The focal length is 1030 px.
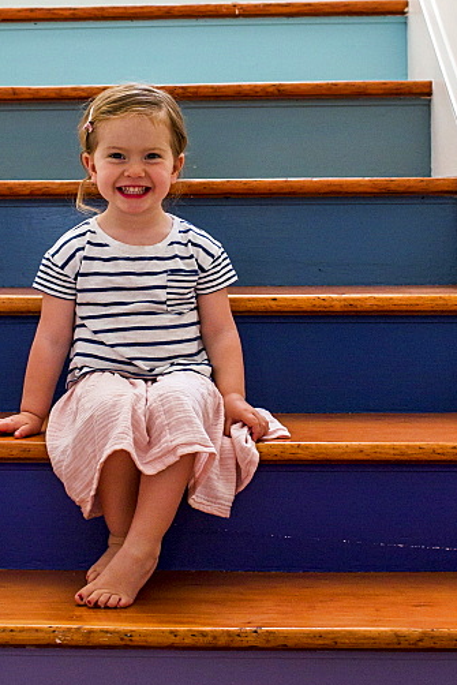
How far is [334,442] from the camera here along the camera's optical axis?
4.44 feet

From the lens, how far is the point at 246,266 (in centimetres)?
171

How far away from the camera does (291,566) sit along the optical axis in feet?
4.52

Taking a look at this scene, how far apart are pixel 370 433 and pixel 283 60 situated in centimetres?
97

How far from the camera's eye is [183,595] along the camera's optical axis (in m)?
1.29

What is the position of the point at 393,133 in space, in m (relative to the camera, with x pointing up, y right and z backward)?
(0.39, 0.31, -1.91)

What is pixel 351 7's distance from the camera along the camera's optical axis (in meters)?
2.08

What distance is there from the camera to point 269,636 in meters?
1.18

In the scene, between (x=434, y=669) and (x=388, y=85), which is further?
(x=388, y=85)

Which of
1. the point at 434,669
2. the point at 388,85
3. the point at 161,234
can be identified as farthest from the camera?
the point at 388,85

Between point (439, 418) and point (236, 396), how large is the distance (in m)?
0.32

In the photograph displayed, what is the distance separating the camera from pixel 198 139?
1.88 metres

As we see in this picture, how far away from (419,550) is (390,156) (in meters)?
0.82

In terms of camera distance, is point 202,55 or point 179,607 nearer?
point 179,607

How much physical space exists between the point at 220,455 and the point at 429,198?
0.66 metres

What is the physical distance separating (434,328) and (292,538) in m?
0.40

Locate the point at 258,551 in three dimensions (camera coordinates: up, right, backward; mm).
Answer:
(-274, 38, -1375)

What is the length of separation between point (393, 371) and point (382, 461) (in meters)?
0.24

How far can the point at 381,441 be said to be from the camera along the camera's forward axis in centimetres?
137

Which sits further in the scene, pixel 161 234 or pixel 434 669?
pixel 161 234

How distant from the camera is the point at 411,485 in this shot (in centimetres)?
137

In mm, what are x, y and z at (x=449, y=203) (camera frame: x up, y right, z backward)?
(233, 370, -1732)

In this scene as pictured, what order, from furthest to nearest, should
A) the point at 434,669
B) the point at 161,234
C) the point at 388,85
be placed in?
the point at 388,85
the point at 161,234
the point at 434,669
